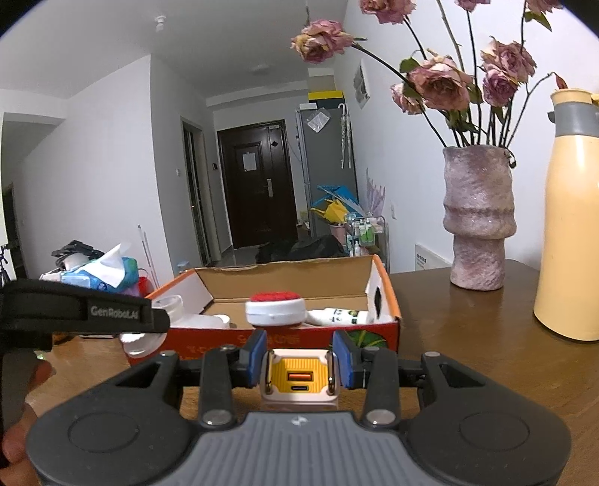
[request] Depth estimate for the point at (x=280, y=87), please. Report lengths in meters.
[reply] Estimated at 3.83 m.
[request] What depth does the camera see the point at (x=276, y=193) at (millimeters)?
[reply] The camera is 4573 mm from the point at (x=276, y=193).
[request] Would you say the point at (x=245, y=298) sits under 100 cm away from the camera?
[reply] Yes
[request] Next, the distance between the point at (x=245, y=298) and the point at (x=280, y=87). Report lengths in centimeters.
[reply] I'd say 451 cm.
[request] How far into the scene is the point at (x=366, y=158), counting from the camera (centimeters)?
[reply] Roughly 227 cm from the viewpoint.
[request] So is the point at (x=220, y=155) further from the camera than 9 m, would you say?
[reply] No
